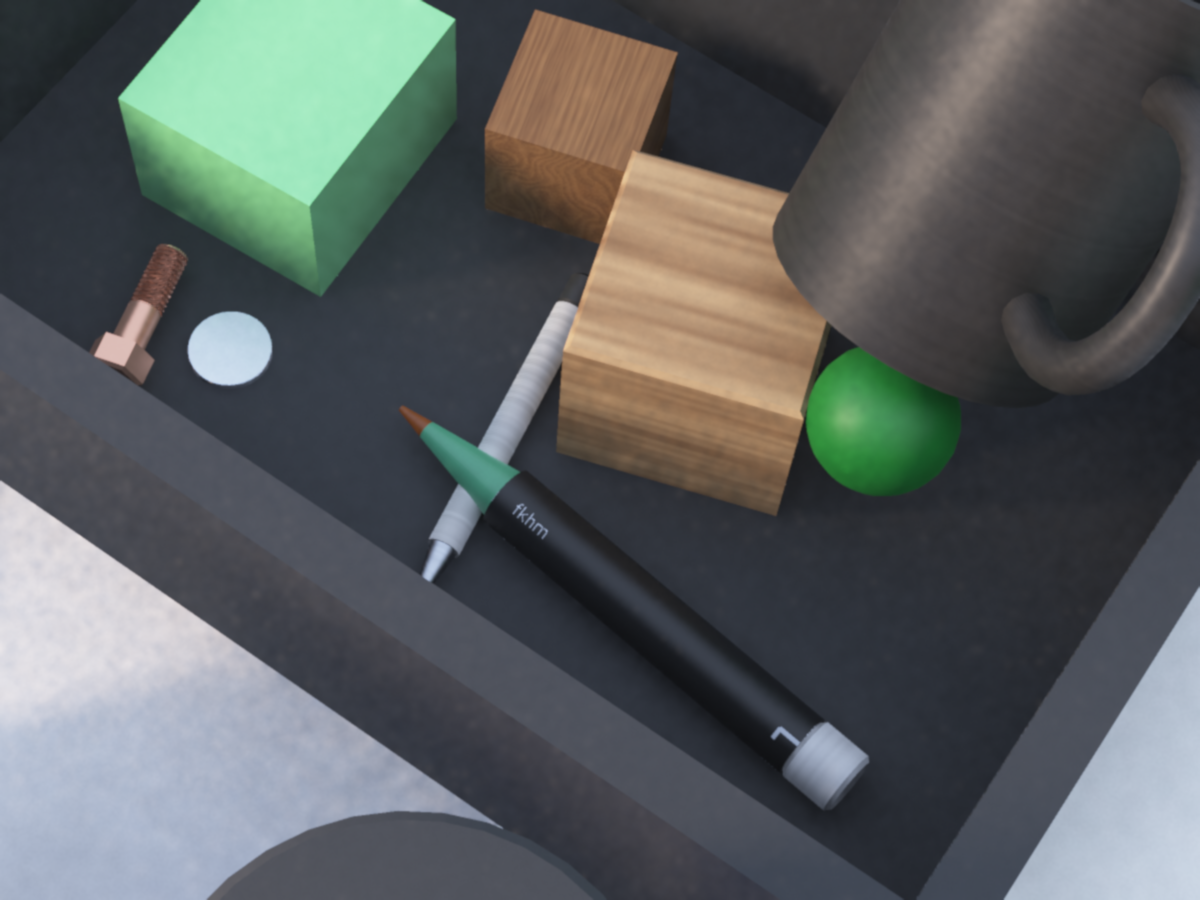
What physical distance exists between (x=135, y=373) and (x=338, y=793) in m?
0.11

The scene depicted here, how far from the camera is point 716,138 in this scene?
0.57 metres

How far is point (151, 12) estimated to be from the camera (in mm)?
582

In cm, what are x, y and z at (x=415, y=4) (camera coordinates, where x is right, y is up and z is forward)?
(-4.2, 10.1, 53.7)

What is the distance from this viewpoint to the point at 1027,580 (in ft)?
1.73

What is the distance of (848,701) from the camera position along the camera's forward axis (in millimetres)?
514

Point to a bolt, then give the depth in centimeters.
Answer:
[141, 316], 53.5 centimeters

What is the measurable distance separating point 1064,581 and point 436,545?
14.0 cm

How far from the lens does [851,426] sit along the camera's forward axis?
1.558 ft

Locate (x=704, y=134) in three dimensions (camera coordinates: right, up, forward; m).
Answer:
(0.025, 0.076, 0.574)

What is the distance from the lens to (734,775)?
1.660 ft

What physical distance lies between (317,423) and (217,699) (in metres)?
0.07

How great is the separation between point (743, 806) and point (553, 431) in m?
0.14

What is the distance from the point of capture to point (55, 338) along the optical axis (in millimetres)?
462

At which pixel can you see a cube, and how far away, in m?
[691,339], 0.492 m

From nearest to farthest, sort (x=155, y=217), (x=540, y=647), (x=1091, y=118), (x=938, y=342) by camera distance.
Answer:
(x=1091, y=118) < (x=938, y=342) < (x=540, y=647) < (x=155, y=217)

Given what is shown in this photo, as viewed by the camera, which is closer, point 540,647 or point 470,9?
point 540,647

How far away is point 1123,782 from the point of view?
20.18 inches

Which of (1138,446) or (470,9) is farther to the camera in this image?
(470,9)
